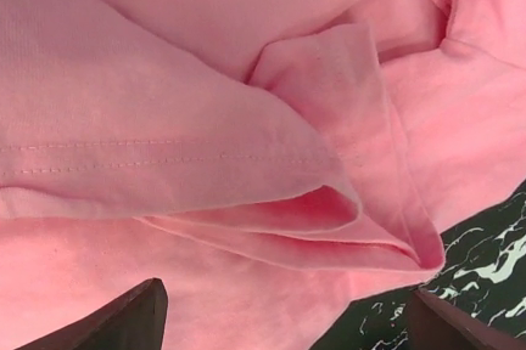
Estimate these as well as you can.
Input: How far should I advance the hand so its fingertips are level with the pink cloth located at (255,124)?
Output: 44 mm.
